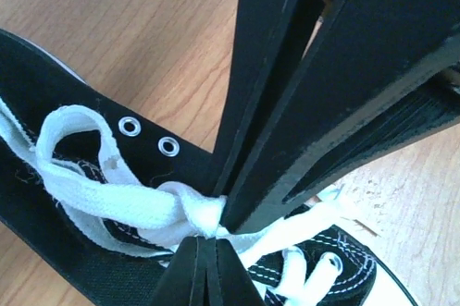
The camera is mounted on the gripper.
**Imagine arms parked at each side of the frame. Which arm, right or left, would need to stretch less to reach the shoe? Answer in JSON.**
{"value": "left"}

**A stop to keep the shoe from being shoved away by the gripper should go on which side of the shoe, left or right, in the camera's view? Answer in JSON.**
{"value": "left"}

